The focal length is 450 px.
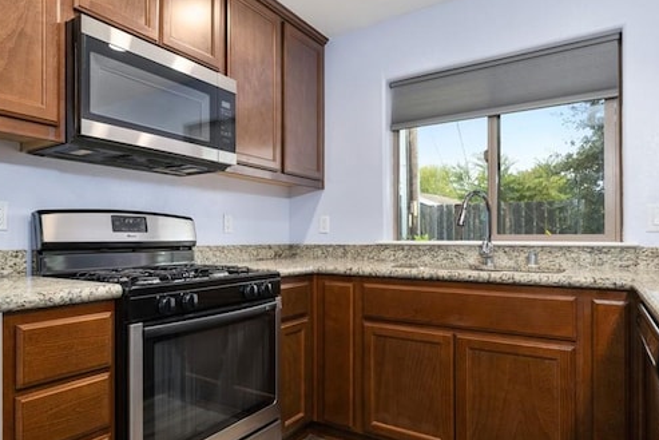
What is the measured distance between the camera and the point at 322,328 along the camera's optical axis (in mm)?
2292

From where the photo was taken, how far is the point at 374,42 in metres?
2.84

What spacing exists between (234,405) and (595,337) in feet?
4.52

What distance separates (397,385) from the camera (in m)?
2.08

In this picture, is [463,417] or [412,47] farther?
[412,47]

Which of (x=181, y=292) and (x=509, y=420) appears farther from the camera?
(x=509, y=420)

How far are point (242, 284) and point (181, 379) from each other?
1.36ft

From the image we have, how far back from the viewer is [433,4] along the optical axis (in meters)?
2.61

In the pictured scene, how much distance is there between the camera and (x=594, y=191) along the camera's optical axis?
231 cm

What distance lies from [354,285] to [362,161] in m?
0.95

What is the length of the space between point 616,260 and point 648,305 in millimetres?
970

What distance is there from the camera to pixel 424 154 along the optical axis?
111 inches

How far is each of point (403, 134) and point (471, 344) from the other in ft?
4.77

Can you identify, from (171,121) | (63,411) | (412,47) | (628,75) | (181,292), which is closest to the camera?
(63,411)

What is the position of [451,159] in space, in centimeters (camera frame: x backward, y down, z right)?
(-272, -36, 72)

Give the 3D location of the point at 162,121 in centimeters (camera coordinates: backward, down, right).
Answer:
(-177, -40, -67)

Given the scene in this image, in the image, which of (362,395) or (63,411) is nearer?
(63,411)

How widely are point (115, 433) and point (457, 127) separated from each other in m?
2.32

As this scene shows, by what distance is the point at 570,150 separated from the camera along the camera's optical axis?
239cm

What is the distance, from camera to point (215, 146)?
201cm

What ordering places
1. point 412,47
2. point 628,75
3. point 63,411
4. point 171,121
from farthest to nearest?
point 412,47 → point 628,75 → point 171,121 → point 63,411

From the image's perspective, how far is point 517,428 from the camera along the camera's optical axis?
1.81 m

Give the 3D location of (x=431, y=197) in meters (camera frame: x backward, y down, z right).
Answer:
(-2.78, -0.14, 0.62)
